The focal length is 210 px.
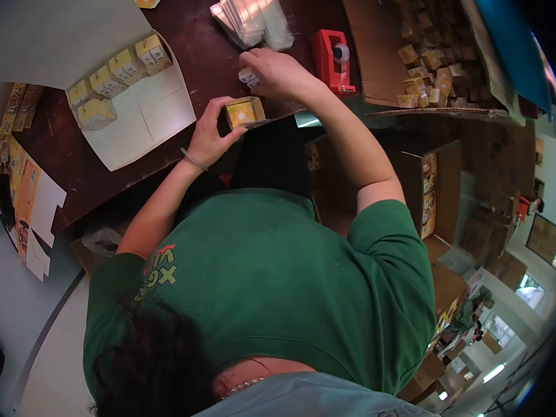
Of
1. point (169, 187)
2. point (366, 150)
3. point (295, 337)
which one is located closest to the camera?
point (295, 337)

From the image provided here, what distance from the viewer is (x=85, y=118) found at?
0.231m

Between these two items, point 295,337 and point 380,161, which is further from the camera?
point 380,161

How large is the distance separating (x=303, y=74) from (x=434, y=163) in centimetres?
60.8

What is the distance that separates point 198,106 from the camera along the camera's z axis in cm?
36.5

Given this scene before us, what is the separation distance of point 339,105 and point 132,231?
1.351 feet

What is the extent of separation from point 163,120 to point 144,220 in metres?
0.194

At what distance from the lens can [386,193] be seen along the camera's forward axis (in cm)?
32.6

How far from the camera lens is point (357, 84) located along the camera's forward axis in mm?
436

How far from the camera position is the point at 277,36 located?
1.031 ft

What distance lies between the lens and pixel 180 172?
1.137ft

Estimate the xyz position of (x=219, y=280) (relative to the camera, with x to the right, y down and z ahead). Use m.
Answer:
(-0.059, 0.075, 0.206)

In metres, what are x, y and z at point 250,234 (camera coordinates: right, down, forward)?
(-0.034, 0.032, 0.262)

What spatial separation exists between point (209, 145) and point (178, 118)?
0.324ft

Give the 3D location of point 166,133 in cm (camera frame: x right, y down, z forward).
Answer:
(-21.1, -14.4, 35.0)

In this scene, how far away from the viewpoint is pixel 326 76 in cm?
37.4

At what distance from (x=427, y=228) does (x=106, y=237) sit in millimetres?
1170

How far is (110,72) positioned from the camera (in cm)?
22.2

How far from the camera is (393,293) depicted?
0.607 feet

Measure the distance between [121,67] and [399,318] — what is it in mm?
521

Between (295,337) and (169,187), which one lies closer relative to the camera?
(295,337)

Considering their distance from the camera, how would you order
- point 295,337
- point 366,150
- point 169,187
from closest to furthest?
point 295,337 → point 366,150 → point 169,187
